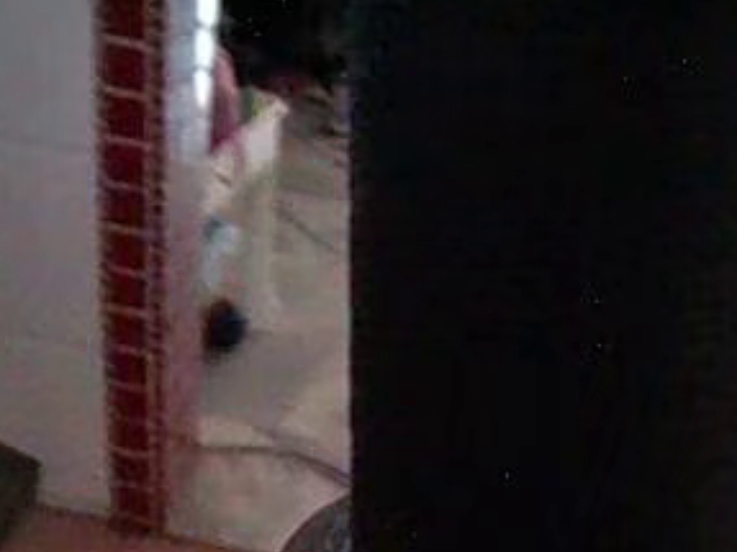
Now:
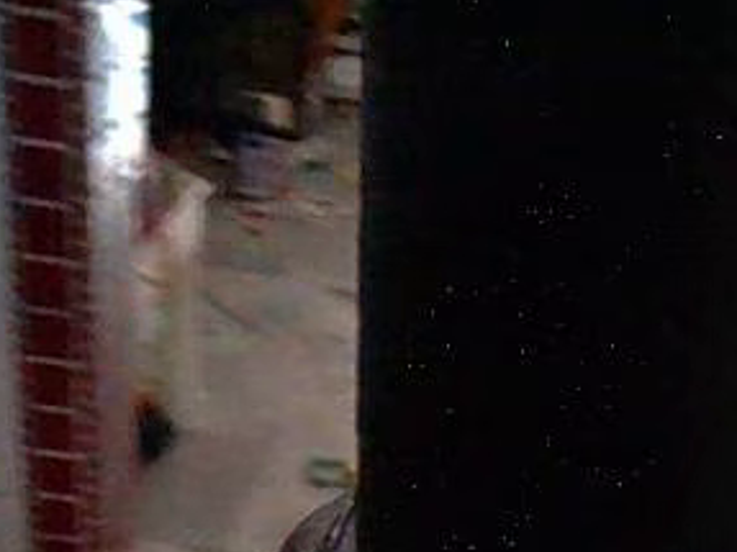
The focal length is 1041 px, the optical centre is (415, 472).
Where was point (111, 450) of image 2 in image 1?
[181, 317]
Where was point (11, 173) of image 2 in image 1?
[101, 70]
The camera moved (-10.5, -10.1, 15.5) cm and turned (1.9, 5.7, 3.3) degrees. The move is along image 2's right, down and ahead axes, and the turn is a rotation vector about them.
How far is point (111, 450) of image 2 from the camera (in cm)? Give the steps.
In image 1: (181, 317)
Lens distortion: small
With the camera's turn undone = (181, 317) rotated by (-1.9, -5.7, -3.3) degrees = (63, 365)
Parallax in y = 365 − 450 = -85 px
Pixels from centre = 365 − 472 = -107 px
Depth = (focal length × move down − pixels from centre × move ahead) ÷ parallax = (1041 × (-10.1) − (-107) × 15.5) ÷ (-85) = (-10514.1 − (-1658.5)) ÷ (-85) = -8855.6 ÷ (-85) = 104.2 cm
